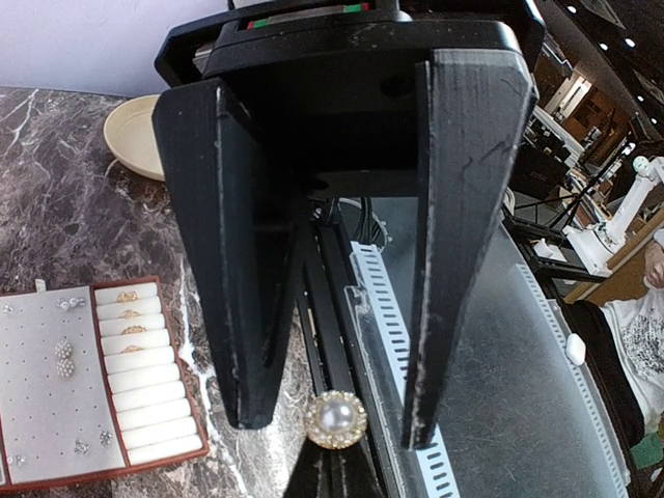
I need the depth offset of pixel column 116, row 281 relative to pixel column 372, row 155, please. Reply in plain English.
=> With pixel column 372, row 155 set to zero depth, pixel column 116, row 281 sits at 16.1 cm.
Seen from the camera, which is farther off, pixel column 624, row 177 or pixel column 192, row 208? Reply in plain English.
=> Between pixel column 624, row 177 and pixel column 192, row 208, the greater distance from the camera belongs to pixel column 624, row 177.
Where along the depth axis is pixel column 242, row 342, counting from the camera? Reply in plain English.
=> Pixel column 242, row 342 has a depth from the camera of 7.3 cm.
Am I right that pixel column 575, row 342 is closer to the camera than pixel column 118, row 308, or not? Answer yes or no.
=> no
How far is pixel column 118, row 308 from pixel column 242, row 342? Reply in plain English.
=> The Euclidean distance from pixel column 118, row 308 to pixel column 242, row 342 measures 23.6 cm.
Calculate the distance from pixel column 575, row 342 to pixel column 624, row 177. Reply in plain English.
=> The straight-line distance between pixel column 575, row 342 and pixel column 624, row 177 is 399.2 cm.
